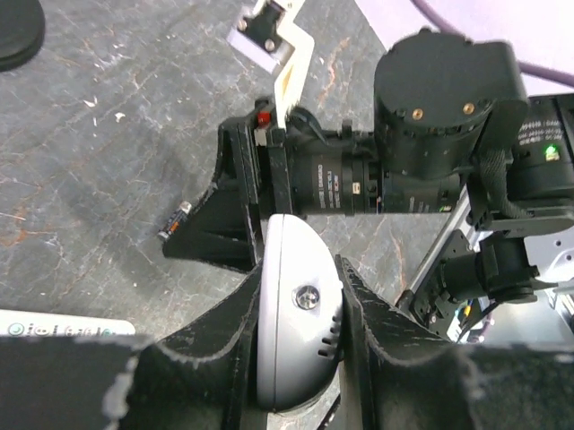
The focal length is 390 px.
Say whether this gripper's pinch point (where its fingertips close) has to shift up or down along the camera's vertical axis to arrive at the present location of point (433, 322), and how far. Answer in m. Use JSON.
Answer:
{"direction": "down", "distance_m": 0.126}

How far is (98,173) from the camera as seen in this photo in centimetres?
33.6

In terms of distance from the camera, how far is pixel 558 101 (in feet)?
0.742

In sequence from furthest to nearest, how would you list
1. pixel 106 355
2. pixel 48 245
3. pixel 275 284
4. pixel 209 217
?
pixel 48 245 > pixel 209 217 > pixel 275 284 > pixel 106 355

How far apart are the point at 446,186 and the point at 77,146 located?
0.293 m

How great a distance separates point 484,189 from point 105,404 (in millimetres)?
231

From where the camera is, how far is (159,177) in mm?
365

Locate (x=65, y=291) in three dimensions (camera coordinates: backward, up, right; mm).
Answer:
(-295, -57, -164)

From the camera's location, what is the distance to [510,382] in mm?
31

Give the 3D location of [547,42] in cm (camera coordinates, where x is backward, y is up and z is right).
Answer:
(-58.4, 27.5, 41.4)

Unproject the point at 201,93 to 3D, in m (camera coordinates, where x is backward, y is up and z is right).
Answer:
(-0.422, 0.131, -0.092)

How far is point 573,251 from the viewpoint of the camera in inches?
15.30

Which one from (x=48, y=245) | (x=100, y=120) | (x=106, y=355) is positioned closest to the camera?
(x=106, y=355)

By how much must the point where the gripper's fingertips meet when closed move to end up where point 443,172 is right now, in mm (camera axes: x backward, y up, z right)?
(-56, 43, 78)

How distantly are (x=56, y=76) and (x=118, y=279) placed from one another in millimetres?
183

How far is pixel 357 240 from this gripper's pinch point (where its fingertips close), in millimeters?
350

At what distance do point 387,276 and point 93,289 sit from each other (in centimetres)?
34.0

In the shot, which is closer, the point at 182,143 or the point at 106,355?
the point at 106,355

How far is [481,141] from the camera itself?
19.4 centimetres

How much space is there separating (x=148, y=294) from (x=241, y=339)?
10.89 inches

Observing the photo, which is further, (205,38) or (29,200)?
(205,38)

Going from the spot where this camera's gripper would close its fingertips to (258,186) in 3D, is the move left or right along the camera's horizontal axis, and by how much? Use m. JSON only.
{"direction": "left", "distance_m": 0.024}

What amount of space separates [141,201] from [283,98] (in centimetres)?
18.1

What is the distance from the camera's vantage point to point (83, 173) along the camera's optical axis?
32.9 cm

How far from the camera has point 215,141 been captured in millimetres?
413

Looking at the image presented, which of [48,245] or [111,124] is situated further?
[111,124]

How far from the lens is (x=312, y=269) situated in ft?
0.281
